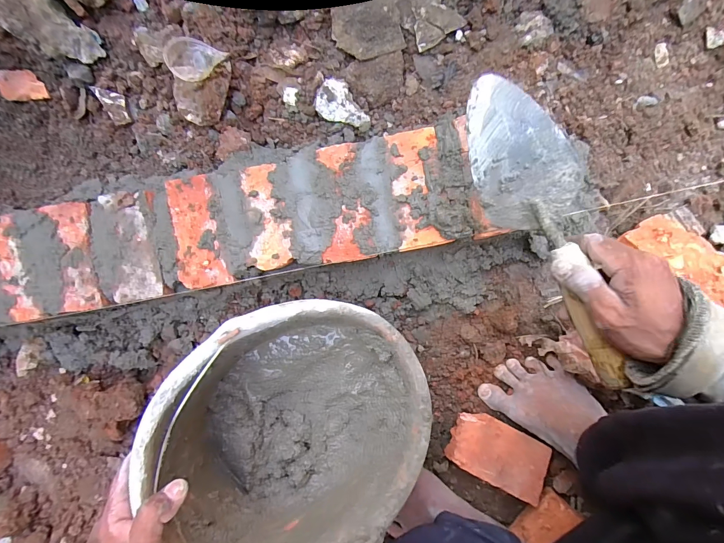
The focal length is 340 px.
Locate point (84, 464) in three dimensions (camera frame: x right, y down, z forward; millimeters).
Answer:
(-479, 332, 590)

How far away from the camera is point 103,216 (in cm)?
48.6

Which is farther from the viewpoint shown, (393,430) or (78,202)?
(78,202)

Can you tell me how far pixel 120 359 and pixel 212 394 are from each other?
0.24 m

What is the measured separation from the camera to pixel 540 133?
1.061 ft

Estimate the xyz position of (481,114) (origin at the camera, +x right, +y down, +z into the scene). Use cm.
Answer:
(11.4, -15.0, 32.7)

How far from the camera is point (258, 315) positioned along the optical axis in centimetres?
35.6

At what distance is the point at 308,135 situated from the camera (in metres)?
0.52

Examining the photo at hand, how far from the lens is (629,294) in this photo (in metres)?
0.27

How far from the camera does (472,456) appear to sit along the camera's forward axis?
46.5cm

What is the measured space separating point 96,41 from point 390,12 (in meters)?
0.45

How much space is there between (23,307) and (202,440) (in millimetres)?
354

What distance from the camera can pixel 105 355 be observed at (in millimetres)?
572

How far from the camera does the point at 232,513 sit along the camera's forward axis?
0.38 meters

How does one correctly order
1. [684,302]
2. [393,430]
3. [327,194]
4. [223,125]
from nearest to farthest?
[684,302] → [393,430] → [327,194] → [223,125]

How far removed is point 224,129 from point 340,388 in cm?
41.6

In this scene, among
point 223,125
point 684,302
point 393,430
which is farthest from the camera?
point 223,125

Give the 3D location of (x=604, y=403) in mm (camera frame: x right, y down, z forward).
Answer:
(317, 173, 449)

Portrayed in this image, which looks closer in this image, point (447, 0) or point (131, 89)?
point (447, 0)

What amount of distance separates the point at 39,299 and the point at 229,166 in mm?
331

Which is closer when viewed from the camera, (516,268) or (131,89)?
(516,268)

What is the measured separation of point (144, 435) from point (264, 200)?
29.7cm

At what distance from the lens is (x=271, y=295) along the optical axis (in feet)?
1.70
